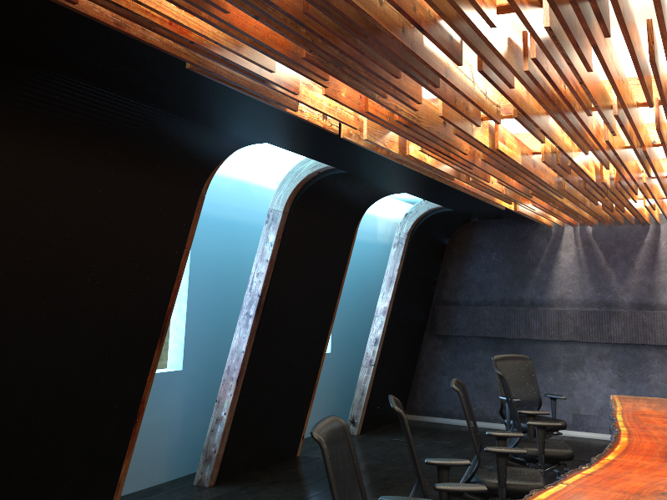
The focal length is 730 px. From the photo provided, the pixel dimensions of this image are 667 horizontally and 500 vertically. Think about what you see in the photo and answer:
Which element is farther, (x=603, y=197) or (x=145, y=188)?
(x=603, y=197)

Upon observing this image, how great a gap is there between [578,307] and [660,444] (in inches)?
207

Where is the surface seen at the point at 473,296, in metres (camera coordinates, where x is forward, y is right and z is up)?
(11.52, 2.16, -0.71)

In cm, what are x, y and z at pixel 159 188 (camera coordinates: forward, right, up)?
(572, -136, 48)

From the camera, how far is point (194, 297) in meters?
8.07

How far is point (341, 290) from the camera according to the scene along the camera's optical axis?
29.4ft

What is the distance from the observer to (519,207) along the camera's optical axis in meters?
9.02

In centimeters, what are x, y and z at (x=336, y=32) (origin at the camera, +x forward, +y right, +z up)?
(298, 1, 91)

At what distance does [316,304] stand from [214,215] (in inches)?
60.3

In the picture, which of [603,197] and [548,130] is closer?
[548,130]

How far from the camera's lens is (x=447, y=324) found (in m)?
11.7

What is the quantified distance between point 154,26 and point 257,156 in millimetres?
6114

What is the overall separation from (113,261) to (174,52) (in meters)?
2.58

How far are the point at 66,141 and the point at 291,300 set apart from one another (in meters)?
3.65

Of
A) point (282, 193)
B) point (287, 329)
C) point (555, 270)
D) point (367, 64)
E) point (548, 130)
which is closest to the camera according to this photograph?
point (367, 64)

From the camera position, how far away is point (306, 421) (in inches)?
356

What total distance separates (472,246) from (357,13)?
29.6ft

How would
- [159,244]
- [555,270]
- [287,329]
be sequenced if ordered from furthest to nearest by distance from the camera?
[555,270]
[287,329]
[159,244]

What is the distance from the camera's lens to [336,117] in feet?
14.8

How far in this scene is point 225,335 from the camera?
8.57 metres

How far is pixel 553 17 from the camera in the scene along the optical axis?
292 centimetres

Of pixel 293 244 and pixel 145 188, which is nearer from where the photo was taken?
pixel 145 188

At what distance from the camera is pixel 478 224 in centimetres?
1154
